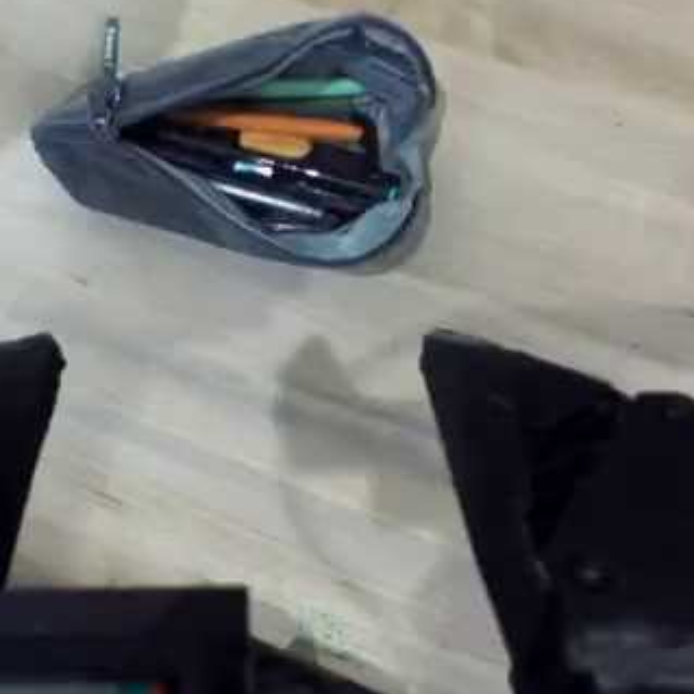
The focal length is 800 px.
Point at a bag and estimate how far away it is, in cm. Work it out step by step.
Location: (107, 135)
Endpoints: (33, 139), (431, 139)
Apparent size = 431 - 33 = 398 px
True size: about 22.3 cm
Depth = focal length * true size / apparent size = 800 * 22.3 / 398 = 44.8 cm
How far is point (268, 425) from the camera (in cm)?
49.2
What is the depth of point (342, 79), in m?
0.457
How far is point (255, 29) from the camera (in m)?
0.496
